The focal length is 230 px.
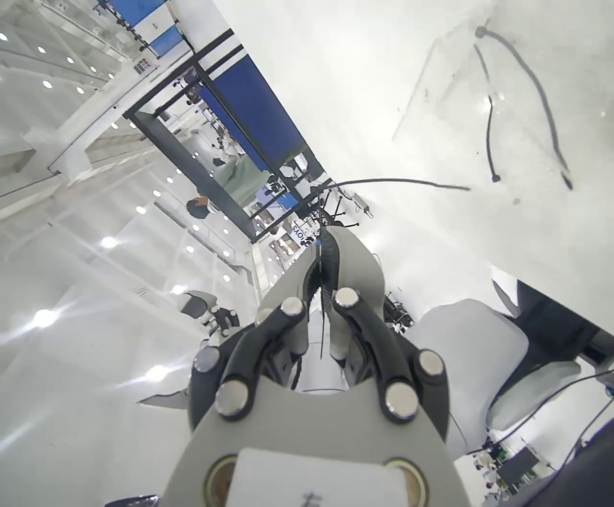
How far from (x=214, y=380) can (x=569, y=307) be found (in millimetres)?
284

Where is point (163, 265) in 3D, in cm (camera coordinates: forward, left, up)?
(421.6, 292.9, -44.3)

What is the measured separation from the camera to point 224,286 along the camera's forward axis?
5.417 meters

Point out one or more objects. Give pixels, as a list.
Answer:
- thin black zip tie [393, 180]

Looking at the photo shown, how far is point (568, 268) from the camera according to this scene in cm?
17.1

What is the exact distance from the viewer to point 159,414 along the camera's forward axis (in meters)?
2.728

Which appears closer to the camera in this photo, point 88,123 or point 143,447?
point 143,447

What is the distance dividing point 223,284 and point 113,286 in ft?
7.942

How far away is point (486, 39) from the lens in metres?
0.118

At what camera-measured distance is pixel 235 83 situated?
1.228 metres

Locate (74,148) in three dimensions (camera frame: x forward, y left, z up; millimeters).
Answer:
(3236, 3852, 1486)

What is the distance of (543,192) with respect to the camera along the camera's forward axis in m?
0.151

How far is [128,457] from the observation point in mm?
2206

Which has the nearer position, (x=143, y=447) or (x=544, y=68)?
(x=544, y=68)

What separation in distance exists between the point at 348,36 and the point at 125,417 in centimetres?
389.0

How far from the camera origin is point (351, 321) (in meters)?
0.083

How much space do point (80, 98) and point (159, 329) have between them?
4365mm
